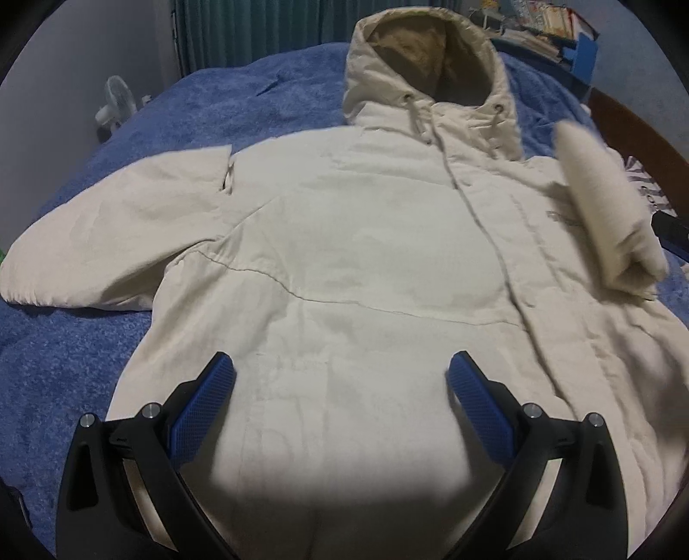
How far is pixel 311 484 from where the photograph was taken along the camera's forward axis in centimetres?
7.9

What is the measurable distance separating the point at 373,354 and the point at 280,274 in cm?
7.4

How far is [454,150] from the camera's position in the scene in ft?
0.880

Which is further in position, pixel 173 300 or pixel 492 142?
pixel 492 142

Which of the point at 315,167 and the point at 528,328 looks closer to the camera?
the point at 528,328

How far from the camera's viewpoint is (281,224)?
184 millimetres

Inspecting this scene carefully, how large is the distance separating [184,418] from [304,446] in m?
0.050

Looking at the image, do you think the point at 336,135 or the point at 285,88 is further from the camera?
the point at 285,88

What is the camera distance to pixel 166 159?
217 mm

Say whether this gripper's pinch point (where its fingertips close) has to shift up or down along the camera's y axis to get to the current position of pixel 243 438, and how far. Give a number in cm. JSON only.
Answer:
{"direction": "down", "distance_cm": 2.9}

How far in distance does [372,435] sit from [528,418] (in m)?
0.063

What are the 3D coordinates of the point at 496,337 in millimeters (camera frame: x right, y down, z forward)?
(95, 34, 143)

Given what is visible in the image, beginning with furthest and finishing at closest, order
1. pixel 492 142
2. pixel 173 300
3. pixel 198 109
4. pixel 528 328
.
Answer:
1. pixel 198 109
2. pixel 492 142
3. pixel 528 328
4. pixel 173 300

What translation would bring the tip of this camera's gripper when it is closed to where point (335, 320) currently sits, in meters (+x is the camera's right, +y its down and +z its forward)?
(-0.004, -0.013, 0.018)

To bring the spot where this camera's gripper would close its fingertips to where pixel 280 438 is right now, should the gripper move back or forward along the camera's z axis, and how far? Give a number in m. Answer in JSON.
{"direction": "back", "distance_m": 0.038}

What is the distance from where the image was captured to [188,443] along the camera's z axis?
0.062 meters

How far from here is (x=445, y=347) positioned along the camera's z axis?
0.441 ft

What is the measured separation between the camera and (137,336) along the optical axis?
0.416 ft

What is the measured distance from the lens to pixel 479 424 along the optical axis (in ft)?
0.250

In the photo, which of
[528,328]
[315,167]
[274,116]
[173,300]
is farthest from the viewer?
[274,116]

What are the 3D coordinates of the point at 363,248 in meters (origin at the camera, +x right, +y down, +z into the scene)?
(0.015, -0.023, 0.184)

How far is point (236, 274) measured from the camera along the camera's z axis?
149 mm

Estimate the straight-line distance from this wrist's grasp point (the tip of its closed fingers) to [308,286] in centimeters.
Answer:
5.2

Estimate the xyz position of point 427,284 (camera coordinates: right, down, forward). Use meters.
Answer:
(0.056, 0.001, 0.168)

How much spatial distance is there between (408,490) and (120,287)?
0.195 meters

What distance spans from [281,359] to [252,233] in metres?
0.090

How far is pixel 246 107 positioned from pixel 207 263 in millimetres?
368
